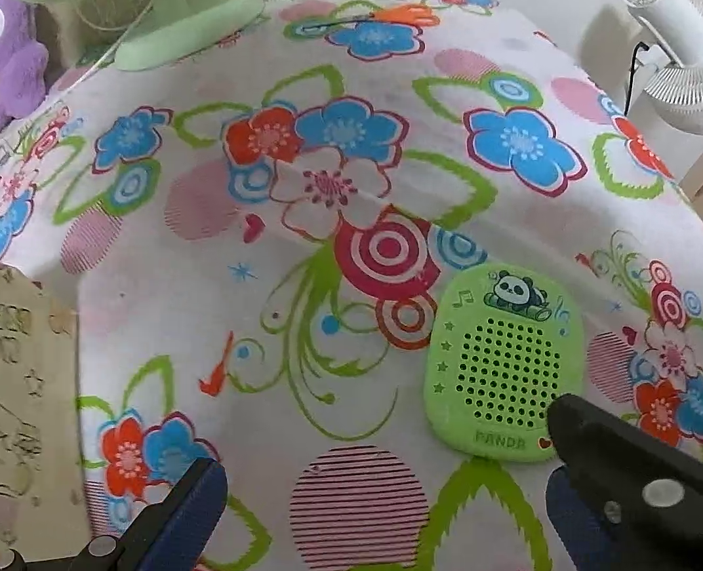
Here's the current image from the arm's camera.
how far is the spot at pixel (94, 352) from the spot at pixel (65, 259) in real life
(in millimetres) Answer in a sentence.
I'd say 82 mm.
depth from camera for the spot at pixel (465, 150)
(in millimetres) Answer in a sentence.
That's 233 mm.
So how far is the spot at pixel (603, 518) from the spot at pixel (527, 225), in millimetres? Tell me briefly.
~176 mm
